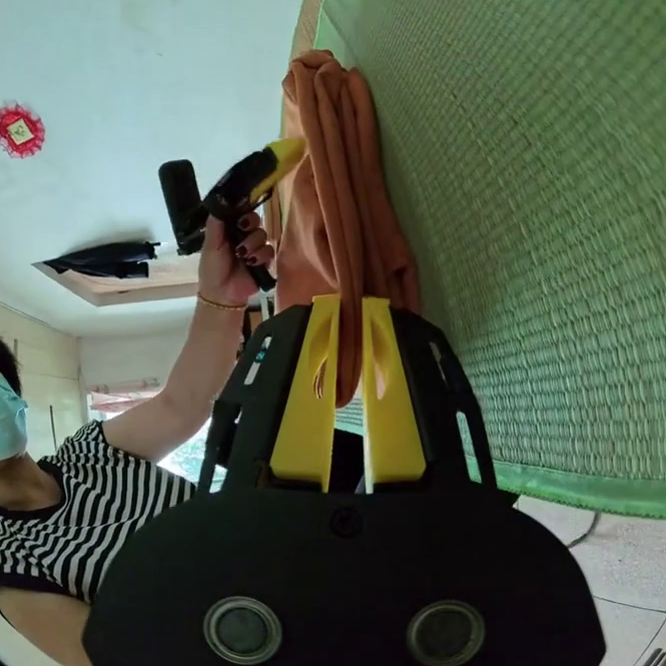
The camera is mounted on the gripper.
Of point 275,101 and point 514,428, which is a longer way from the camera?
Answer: point 275,101
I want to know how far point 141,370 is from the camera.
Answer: 4.333 metres
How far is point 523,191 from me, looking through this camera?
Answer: 0.151 metres
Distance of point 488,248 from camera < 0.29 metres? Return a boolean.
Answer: true
